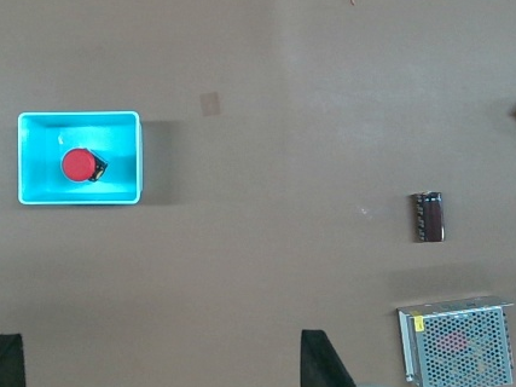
In this wrist-cam shot, should you move up or down to point straight at the red cap @ <79, 166>?
Up.
How far does the hand have to reach forward to get level with the red cap @ <79, 166>?
37.6 centimetres.
In which direction and by how much should the end effector translate sideways to align with the red cap @ <79, 166>?
Left 12.3 centimetres.
